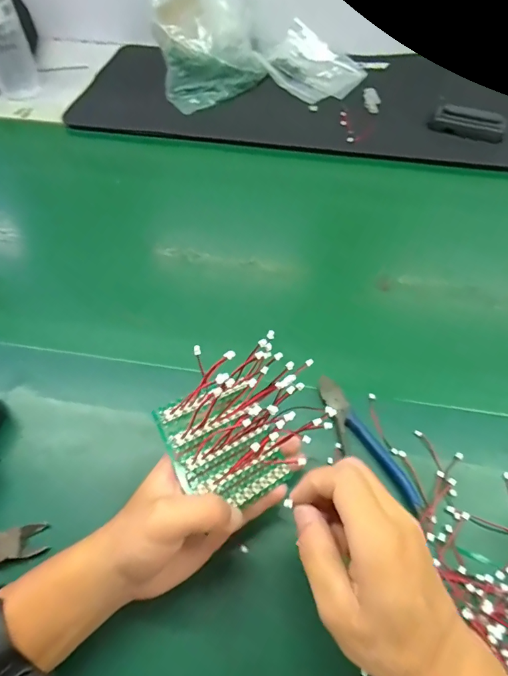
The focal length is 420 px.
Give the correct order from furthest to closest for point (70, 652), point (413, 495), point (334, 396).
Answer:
point (334, 396) > point (413, 495) > point (70, 652)

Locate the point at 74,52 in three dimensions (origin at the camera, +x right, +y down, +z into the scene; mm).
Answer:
(-365, -584, 851)

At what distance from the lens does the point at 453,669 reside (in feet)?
0.672

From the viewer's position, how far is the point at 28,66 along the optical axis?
0.707 meters

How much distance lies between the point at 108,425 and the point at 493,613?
1.086 ft

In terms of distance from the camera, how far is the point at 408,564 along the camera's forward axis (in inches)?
8.35

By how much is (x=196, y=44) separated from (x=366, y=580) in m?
0.743

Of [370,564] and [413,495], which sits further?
[413,495]

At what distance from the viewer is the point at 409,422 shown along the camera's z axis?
26.52 inches

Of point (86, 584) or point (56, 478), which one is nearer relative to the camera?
point (86, 584)

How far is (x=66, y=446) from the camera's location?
0.368 m

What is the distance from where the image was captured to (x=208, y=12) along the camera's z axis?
0.690m

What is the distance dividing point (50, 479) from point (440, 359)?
1.895ft

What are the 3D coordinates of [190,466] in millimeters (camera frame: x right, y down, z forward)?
(-42, 85, 277)

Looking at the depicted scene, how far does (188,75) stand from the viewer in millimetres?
669

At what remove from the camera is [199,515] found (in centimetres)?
24.9

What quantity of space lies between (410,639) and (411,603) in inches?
0.68

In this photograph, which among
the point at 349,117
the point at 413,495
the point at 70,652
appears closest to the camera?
the point at 70,652

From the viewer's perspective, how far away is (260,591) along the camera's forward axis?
12.39 inches

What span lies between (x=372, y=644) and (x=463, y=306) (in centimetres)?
57.2

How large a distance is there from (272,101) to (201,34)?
152 millimetres

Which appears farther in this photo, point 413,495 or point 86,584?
point 413,495

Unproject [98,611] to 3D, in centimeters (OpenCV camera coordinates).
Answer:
(-9.8, 17.2, 26.3)
